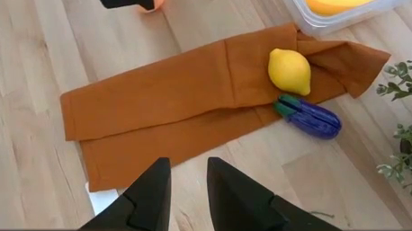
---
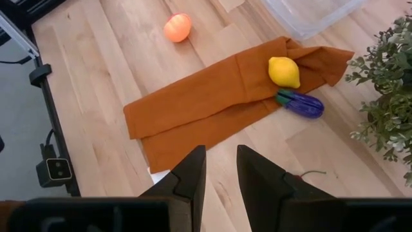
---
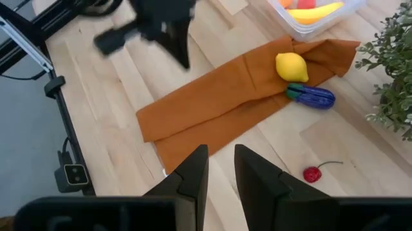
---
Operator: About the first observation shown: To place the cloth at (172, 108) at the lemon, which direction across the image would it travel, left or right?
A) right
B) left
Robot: A
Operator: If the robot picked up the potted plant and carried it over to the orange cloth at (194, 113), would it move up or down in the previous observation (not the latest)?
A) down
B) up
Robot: A
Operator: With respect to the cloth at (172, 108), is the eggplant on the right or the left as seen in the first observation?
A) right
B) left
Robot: A
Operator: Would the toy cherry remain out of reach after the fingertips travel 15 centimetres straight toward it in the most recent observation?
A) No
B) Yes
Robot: B
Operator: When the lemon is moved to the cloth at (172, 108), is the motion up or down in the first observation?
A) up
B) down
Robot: B
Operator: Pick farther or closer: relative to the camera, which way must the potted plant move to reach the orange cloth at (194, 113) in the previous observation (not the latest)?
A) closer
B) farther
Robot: B
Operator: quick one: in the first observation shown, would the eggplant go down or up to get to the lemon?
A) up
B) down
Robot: A
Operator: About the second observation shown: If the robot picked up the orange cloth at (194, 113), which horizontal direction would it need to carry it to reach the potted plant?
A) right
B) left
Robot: A
